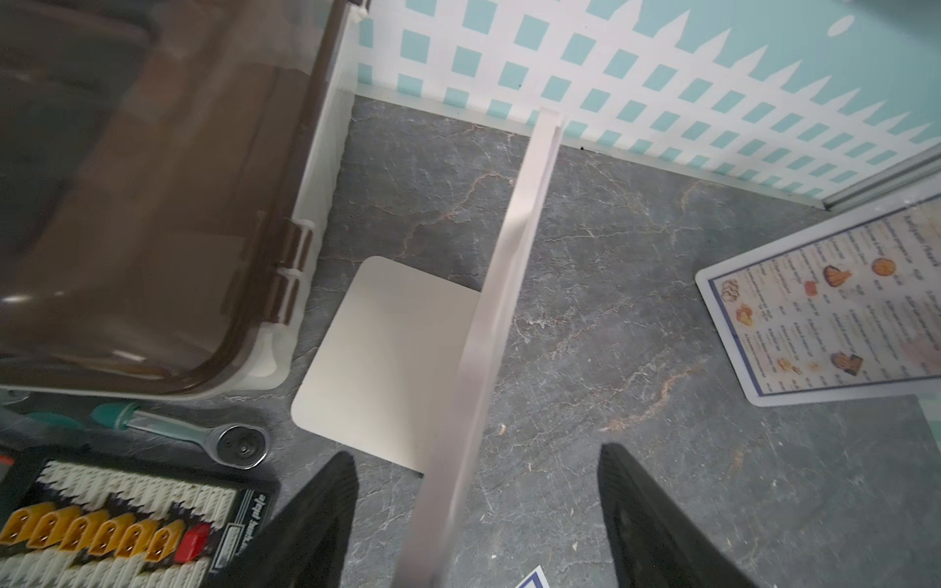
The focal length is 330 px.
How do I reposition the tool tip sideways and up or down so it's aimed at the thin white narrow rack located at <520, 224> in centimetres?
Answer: 2 right, then 5 up
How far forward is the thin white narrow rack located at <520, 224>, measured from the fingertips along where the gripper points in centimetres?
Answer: 5
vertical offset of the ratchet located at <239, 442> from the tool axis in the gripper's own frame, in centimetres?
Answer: 11 down
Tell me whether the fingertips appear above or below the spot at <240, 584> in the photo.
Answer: above
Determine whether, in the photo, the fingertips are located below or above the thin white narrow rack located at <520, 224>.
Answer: below
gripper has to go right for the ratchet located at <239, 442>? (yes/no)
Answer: no
